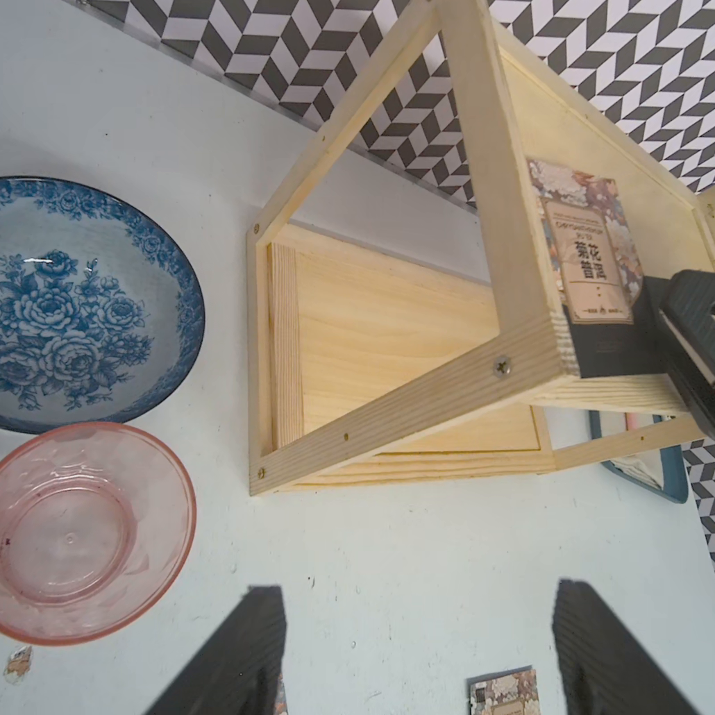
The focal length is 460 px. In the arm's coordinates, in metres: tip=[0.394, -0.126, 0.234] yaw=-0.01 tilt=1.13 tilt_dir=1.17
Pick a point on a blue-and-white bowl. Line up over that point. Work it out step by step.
Blue-and-white bowl: at (41, 305)
Spot straight below the gripper: (133, 610)
Error right in the picture ≈ -0.083 m
Error up in the picture ≈ 0.130 m
Picture right, in the arm's axes = (cos(yaw), sin(yaw)) = (cos(-0.01), sin(-0.01)) = (1.000, -0.010)
Picture up, in the arm's axes = (-sin(yaw), cos(yaw)) = (0.010, 1.000)
Move = error right × picture right + error up × picture up = -0.083 × (1.000, -0.010) + 0.130 × (0.010, 1.000) = (-0.082, 0.131) m
Target = tip + move = (0.394, -0.126) + (-0.082, 0.131) = (0.312, 0.005) m
Length of the move = √((-0.082)² + 0.131²) = 0.155 m
Lined up to begin with (within 0.02 m)? 0.155 ≥ 0.02, so no
